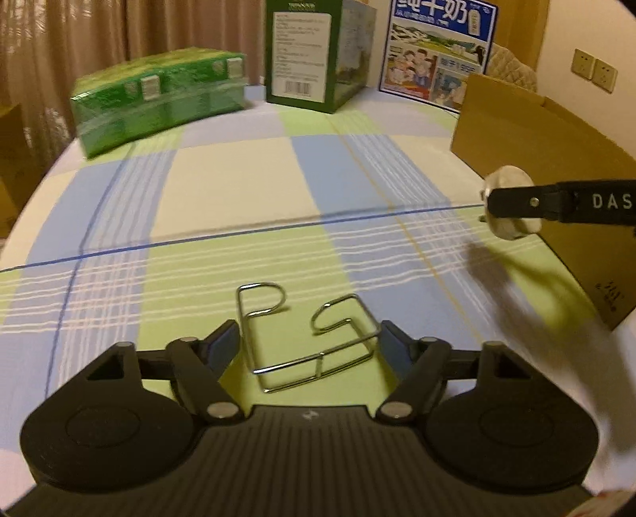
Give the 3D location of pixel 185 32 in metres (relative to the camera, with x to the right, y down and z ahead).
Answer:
(-0.560, -0.991, 0.969)

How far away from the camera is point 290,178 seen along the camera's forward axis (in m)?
0.297

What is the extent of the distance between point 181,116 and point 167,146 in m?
0.069

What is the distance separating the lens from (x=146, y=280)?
0.195 meters

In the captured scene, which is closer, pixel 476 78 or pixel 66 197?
pixel 66 197

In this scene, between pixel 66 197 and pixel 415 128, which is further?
pixel 415 128

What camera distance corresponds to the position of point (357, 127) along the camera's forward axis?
0.417 m

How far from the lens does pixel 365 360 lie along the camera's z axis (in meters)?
0.166

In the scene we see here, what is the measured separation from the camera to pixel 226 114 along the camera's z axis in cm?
42.0

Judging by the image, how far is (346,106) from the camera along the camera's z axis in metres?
0.486

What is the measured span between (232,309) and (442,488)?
0.167 metres

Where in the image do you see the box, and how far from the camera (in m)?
(537, 142), 0.237 m

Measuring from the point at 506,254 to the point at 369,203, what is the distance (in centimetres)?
14.6

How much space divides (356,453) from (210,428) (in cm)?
3.1

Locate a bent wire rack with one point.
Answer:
(320,356)

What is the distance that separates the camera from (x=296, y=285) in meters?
0.204

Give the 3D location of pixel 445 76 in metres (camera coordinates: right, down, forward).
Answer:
(0.291, -0.379, 0.510)

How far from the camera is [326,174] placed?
309 mm

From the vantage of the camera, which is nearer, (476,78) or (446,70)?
(476,78)
